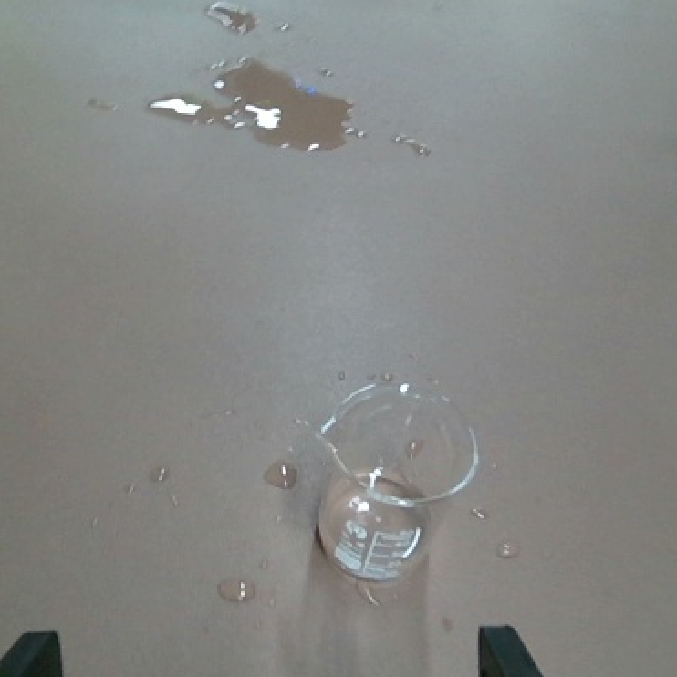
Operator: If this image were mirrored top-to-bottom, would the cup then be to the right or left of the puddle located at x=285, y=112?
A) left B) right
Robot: B)
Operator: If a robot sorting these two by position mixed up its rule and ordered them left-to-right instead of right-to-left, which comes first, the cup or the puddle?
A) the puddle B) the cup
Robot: A)
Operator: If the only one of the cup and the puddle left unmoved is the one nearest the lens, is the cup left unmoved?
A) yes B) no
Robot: A)
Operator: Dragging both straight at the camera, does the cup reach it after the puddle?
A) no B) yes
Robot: A)
